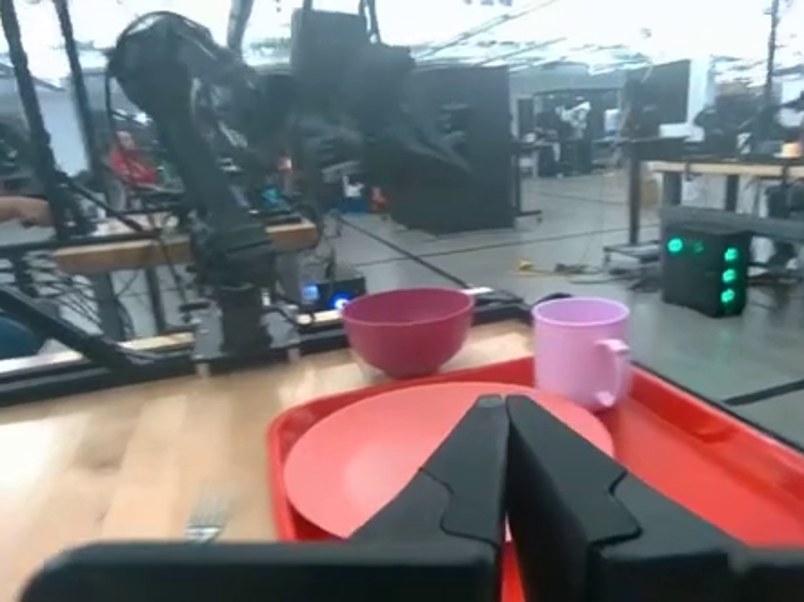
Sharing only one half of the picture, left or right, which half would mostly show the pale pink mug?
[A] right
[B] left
[A]
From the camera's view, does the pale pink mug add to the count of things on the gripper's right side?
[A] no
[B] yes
[B]
